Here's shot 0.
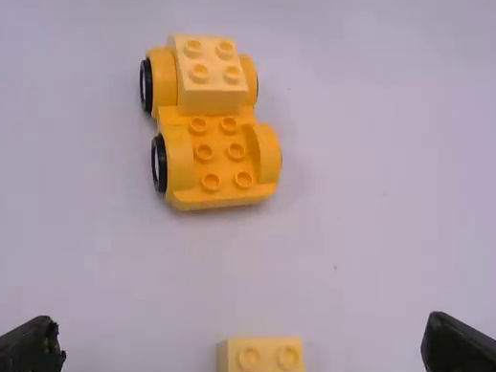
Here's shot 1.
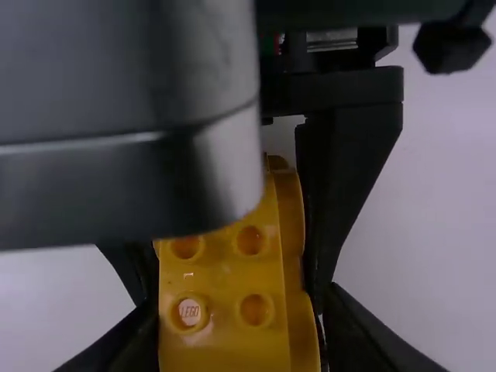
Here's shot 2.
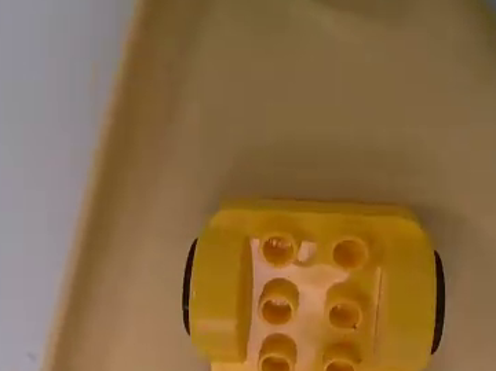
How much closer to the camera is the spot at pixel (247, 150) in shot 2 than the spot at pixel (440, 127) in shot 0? 5.2 inches
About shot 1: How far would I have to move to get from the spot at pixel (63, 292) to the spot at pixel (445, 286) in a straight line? 6.6 inches
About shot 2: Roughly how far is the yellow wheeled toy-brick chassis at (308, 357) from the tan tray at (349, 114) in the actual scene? 2.5 inches
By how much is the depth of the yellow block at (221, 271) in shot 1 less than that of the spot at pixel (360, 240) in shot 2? 1.5 inches
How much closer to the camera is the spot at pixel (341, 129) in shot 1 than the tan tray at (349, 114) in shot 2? 2.6 inches
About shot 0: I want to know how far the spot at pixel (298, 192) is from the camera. 8.4 inches
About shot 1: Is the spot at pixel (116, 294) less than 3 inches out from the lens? No
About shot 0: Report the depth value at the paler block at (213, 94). 7.0 inches
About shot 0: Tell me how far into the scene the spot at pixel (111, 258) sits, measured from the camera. 6.5 inches
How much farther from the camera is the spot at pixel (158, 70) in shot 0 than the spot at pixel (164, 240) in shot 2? 1.0 inches
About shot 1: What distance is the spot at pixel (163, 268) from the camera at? 3.4 inches
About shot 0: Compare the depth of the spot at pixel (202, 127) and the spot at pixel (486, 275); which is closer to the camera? The spot at pixel (202, 127)
